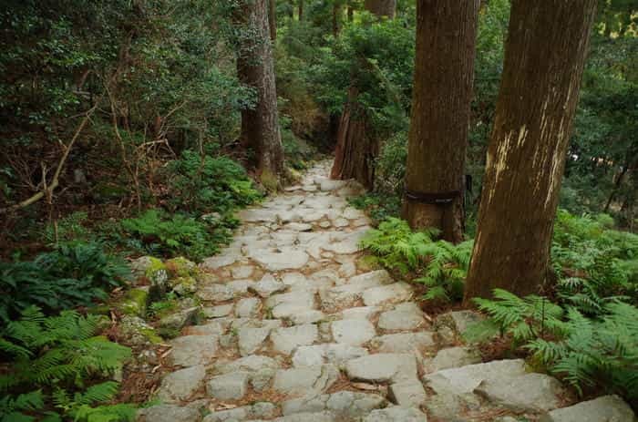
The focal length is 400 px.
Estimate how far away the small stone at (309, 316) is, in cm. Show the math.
Opposite edges: (289, 318), (325, 315)
True span ≈ 37.3 cm
Span in pixels = sqrt((325 - 289)^2 + (318 - 315)^2) = 36 px
Depth = focal length * true span / span in pixels = 400 * 37.3 / 36 = 414.4 cm
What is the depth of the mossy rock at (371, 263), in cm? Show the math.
Opposite edges: (357, 267), (382, 267)
True span ≈ 33.3 cm
Span in pixels = 382 - 357 = 25 px
Depth = focal length * true span / span in pixels = 400 * 33.3 / 25 = 532.8 cm
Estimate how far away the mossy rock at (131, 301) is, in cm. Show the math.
Opposite edges: (118, 304), (146, 304)
True span ≈ 27.2 cm
Span in pixels = 146 - 118 = 28 px
Depth = focal length * true span / span in pixels = 400 * 27.2 / 28 = 388.6 cm
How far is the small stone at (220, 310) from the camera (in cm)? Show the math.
Opposite edges: (203, 312), (233, 307)
True span ≈ 33.3 cm
Span in pixels = sqrt((233 - 203)^2 + (312 - 307)^2) = 30 px
Depth = focal length * true span / span in pixels = 400 * 33.3 / 30 = 444.0 cm
